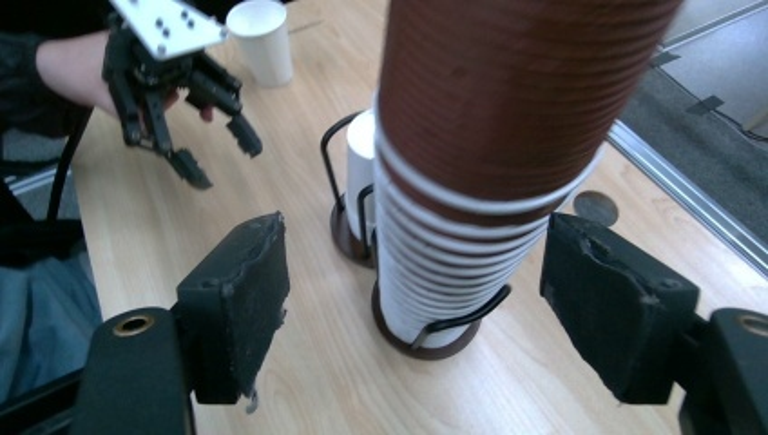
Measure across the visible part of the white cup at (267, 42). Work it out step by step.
Physical span ≈ 6.1 cm
Edges: (240, 46), (289, 40)
Span in pixels = √((289 - 240)² + (46 - 40)²) = 49 px
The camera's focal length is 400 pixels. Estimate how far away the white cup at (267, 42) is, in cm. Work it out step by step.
Depth = focal length · physical span / span in pixels = 400 · 6.1 / 49 = 49.8 cm
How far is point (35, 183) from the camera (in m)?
1.410
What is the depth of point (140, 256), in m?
0.425
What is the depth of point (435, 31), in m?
0.103
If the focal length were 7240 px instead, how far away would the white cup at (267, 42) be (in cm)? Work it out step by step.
Depth = focal length · physical span / span in pixels = 7240 · 6.1 / 49 = 901.3 cm
